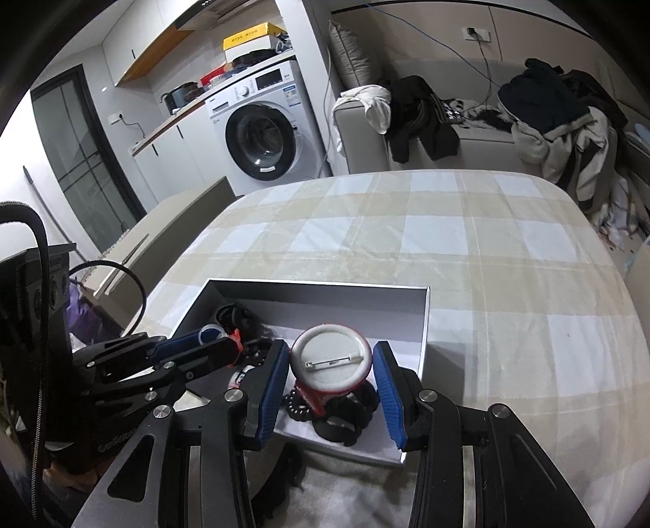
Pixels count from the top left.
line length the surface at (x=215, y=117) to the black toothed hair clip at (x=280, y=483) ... 1.608 metres
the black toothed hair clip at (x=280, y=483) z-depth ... 0.125 metres
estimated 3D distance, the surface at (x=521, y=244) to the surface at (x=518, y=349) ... 0.135 metres
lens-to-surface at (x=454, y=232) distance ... 0.263 metres
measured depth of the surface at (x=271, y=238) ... 0.358 metres
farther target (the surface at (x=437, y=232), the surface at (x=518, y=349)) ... The surface at (x=437, y=232)
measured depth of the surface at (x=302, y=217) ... 0.376 metres
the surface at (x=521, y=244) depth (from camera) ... 0.220 metres
